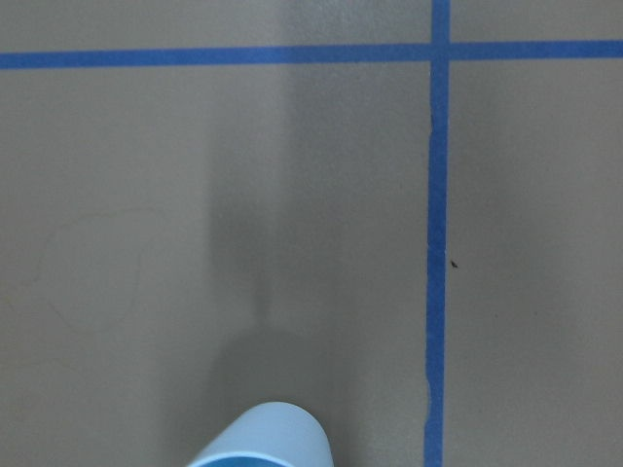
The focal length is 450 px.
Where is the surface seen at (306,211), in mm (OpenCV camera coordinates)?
(-3, -12, 258)

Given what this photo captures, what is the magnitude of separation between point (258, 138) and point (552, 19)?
0.577 ft

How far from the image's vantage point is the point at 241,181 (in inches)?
10.24

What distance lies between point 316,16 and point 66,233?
195mm

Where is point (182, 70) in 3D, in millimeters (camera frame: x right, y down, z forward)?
(-75, -94, 262)

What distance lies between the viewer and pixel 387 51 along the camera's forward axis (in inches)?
9.98

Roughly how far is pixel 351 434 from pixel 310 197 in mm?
138

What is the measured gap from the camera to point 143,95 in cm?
26.4

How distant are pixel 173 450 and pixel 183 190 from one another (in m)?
0.153

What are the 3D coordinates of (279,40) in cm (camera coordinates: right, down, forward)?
(-1.8, -11.0, 25.8)

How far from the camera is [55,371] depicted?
0.269 m

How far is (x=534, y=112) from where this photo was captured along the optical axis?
24.8 cm

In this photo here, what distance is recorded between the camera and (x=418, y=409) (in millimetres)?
253

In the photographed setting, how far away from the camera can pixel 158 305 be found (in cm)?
26.4

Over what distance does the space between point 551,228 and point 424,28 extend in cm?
13.2

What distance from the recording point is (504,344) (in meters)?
0.250

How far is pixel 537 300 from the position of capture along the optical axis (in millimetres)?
249

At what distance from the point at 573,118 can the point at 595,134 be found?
0.015 m
